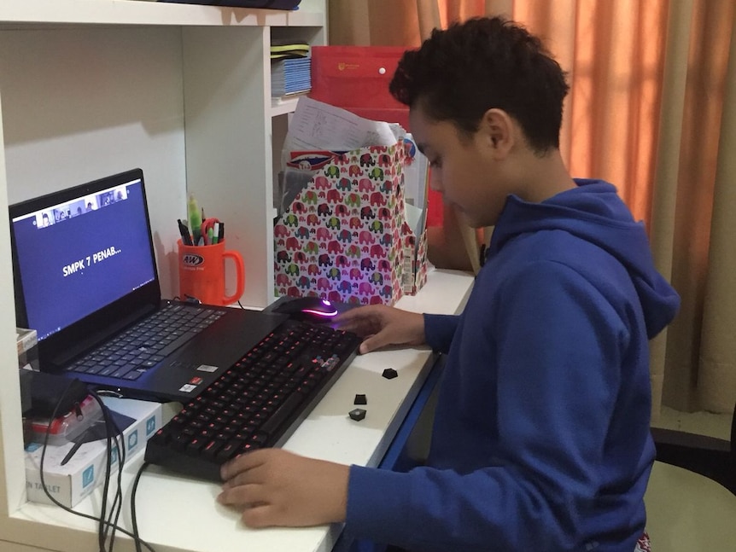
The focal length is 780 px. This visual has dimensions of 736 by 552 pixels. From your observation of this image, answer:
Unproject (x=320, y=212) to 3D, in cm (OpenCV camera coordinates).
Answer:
(-9, -12, 148)

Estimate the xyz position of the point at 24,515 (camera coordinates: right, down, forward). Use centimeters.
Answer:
(-35, 24, 79)

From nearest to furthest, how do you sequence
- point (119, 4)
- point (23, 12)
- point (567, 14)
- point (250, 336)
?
point (23, 12) → point (119, 4) → point (250, 336) → point (567, 14)

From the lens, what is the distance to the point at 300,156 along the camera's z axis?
1496 mm

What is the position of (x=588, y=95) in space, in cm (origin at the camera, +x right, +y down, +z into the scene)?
(50, -41, 176)

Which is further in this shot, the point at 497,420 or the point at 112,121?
the point at 112,121

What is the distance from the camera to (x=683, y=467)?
49.1 inches

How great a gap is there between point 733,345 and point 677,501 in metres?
0.56

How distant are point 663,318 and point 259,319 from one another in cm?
65

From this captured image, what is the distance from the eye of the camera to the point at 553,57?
109cm

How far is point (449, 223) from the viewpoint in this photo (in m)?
1.85

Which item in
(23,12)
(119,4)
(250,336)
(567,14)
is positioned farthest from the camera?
(567,14)

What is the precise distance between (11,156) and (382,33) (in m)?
0.99

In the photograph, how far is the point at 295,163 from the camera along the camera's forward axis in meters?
1.50

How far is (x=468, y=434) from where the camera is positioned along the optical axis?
3.33ft

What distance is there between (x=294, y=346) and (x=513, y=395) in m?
0.44

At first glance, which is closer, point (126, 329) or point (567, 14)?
point (126, 329)

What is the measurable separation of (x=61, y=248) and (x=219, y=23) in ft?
1.41

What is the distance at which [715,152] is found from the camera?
1688 mm

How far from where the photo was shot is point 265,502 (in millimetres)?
791

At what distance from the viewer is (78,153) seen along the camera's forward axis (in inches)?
48.6

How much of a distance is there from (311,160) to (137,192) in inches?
13.5
